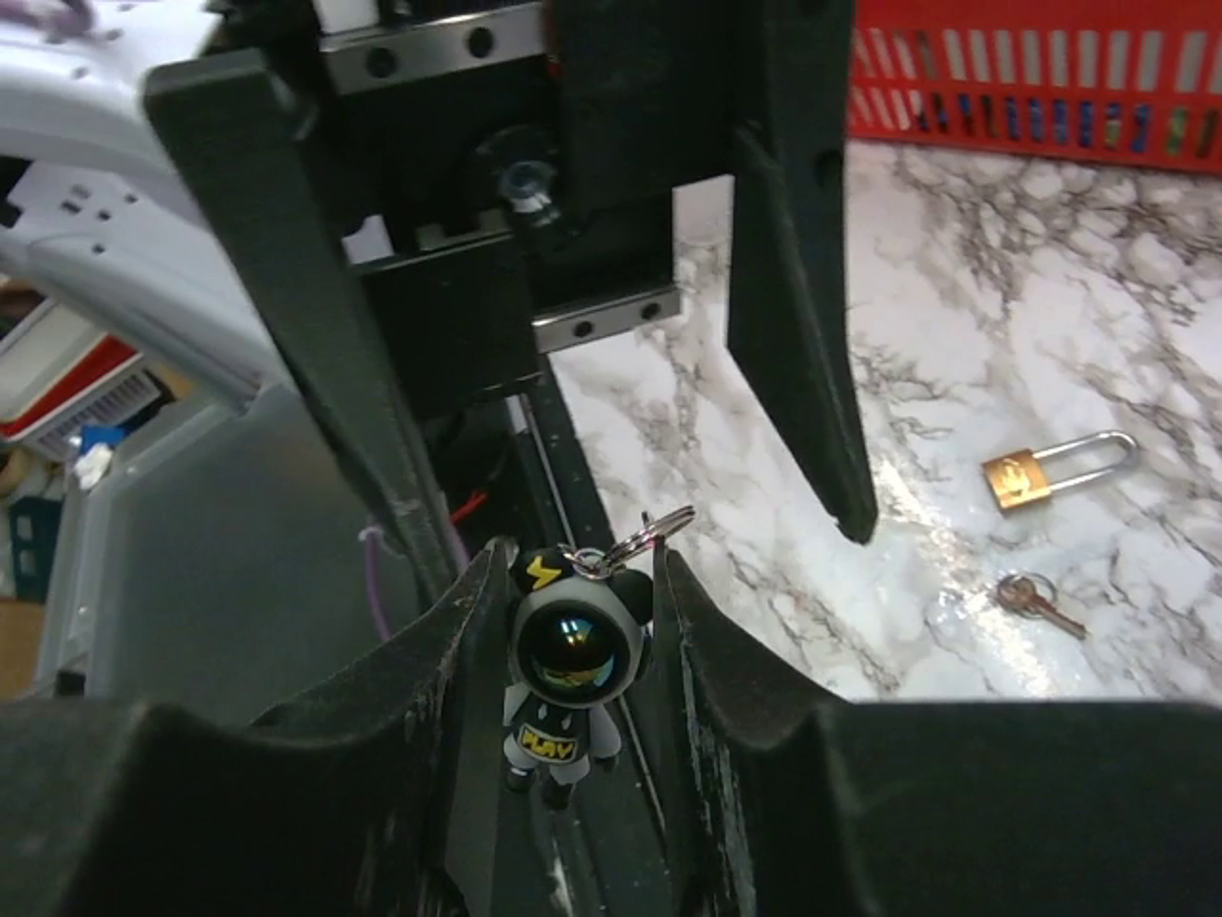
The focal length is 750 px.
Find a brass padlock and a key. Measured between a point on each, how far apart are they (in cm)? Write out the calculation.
Brass padlock: pixel (1016, 476), depth: about 40.2 cm
Key: pixel (1020, 597), depth: about 38.4 cm
Offset in the image plane: about 6.2 cm
Depth offset = 40.2 - 38.4 = 1.8 cm
Distance = sqrt(offset in the image plane^2 + depth offset^2) = sqrt(6.2^2 + 1.8^2) = 6.5 cm
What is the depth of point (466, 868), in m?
0.084
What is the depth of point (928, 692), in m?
0.385
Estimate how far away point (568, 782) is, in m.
0.156
